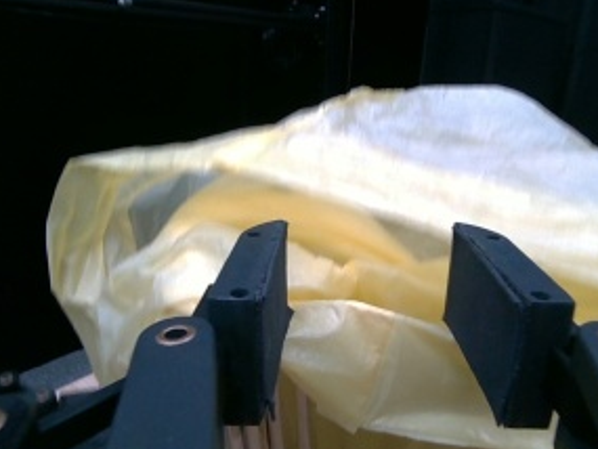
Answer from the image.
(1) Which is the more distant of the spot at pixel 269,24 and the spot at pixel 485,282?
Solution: spot at pixel 269,24
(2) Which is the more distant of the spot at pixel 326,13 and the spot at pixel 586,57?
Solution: spot at pixel 586,57
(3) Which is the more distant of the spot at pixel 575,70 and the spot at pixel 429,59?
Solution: spot at pixel 575,70
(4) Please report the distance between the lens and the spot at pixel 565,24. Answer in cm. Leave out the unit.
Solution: 166
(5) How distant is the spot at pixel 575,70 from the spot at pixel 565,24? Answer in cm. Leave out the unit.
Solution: 20
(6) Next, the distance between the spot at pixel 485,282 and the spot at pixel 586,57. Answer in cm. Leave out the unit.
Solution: 209
